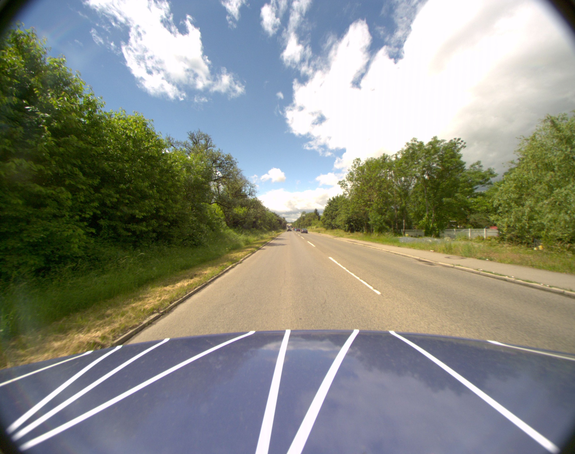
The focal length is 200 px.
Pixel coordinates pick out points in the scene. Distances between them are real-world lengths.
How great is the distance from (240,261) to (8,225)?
7.11 m

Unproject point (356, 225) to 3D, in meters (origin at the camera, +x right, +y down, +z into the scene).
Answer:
(13.92, -0.87, 41.62)

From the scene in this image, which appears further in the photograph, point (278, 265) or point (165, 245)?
point (165, 245)

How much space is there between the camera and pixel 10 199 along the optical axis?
494cm

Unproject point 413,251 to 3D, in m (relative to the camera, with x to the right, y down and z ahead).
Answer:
(8.07, 1.44, 13.03)

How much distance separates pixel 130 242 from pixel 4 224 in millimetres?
3764

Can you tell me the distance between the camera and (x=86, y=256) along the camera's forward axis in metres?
6.44

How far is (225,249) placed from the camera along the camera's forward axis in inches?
534

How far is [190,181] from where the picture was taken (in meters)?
12.9

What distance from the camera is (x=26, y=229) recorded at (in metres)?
5.22

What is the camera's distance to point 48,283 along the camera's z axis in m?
5.74

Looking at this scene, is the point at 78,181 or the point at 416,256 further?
the point at 416,256

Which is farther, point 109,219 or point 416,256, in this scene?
point 416,256

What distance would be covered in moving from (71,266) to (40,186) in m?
2.43

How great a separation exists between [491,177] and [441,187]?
30.0 ft

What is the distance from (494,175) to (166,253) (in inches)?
1194

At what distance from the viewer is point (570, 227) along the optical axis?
713 centimetres

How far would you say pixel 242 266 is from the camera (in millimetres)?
9170

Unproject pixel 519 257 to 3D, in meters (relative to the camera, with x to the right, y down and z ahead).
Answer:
(8.72, 1.06, 7.62)

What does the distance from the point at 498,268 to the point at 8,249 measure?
14.8 meters

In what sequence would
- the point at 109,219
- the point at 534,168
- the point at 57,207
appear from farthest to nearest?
the point at 534,168
the point at 109,219
the point at 57,207

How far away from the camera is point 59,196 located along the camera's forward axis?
5.09 meters

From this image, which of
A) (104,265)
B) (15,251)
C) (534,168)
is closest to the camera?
(15,251)
